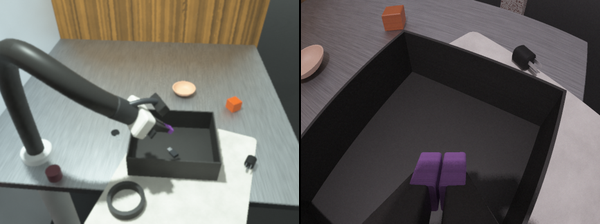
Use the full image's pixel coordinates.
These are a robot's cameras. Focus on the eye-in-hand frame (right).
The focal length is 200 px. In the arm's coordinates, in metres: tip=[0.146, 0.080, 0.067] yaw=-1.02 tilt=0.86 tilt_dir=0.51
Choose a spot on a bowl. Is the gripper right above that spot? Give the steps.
Bowl: at (305, 62)
Going straight down, the gripper lands at: (450, 200)
Offset right in the image ≈ -0.294 m
Offset up in the image ≈ 0.219 m
Image right, in the arm's axes = (cos(yaw), sin(yaw)) = (cos(-1.02), sin(-1.02)) = (0.523, -0.852)
Image up, in the arm's axes = (-sin(yaw), cos(yaw)) = (0.852, 0.523)
Move = offset right * image right + offset up * image up = -0.294 * (0.523, -0.852) + 0.219 * (0.852, 0.523) = (0.033, 0.365) m
Target = tip + move = (0.146, 0.080) + (0.033, 0.365) = (0.179, 0.445) m
Distance to move = sqrt(0.033^2 + 0.365^2) = 0.366 m
Lined up (within 0.02 m)? 0.366 >= 0.02, so no
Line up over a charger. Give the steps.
Charger: at (525, 58)
Going straight down, the gripper lands at: (450, 200)
Offset right in the image ≈ 0.108 m
Offset up in the image ≈ 0.187 m
Image right, in the arm's axes = (cos(yaw), sin(yaw)) = (cos(-1.02), sin(-1.02)) = (0.523, -0.852)
Image up, in the arm's axes = (-sin(yaw), cos(yaw)) = (0.852, 0.523)
Move = offset right * image right + offset up * image up = 0.108 * (0.523, -0.852) + 0.187 * (0.852, 0.523) = (0.216, 0.006) m
Target = tip + move = (0.146, 0.080) + (0.216, 0.006) = (0.362, 0.086) m
Distance to move = sqrt(0.216^2 + 0.006^2) = 0.216 m
Lined up already (within 0.02 m)? 0.216 >= 0.02, so no
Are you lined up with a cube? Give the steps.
Cube: at (394, 17)
Going straight down, the gripper lands at: (450, 200)
Offset right in the image ≈ -0.112 m
Offset up in the image ≈ 0.300 m
Image right, in the arm's axes = (cos(yaw), sin(yaw)) = (cos(-1.02), sin(-1.02)) = (0.523, -0.852)
Image up, in the arm's axes = (-sin(yaw), cos(yaw)) = (0.852, 0.523)
Move = offset right * image right + offset up * image up = -0.112 * (0.523, -0.852) + 0.300 * (0.852, 0.523) = (0.197, 0.252) m
Target = tip + move = (0.146, 0.080) + (0.197, 0.252) = (0.343, 0.332) m
Distance to move = sqrt(0.197^2 + 0.252^2) = 0.320 m
Lined up (within 0.02 m)? 0.320 >= 0.02, so no
